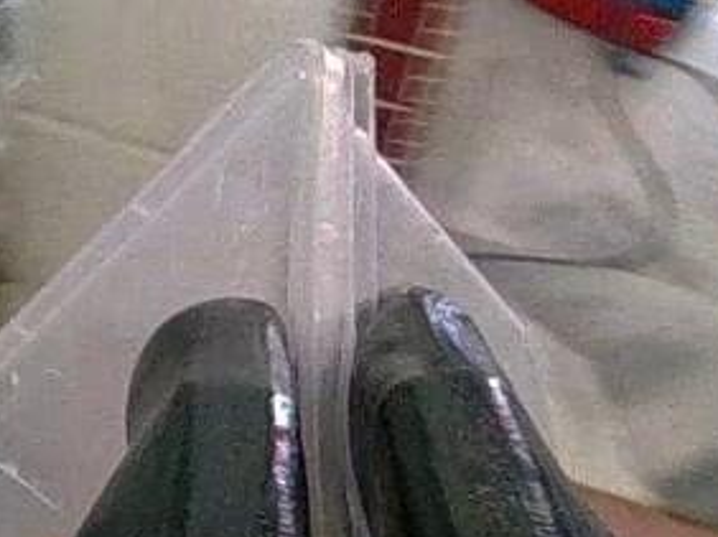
Input: how far is it the spot at (658, 220) to the spot at (322, 161)
(Unit: centimetres) A rough figure will do. Return JSON.
Output: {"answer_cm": 116}
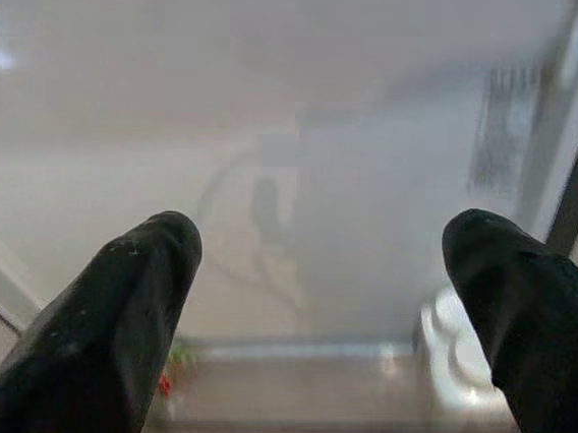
Input: how far is it the spot at (184, 181) to the spot at (282, 221)
(Unit: centimetres) A rough figure will do. Return JSON.
Output: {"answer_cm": 9}
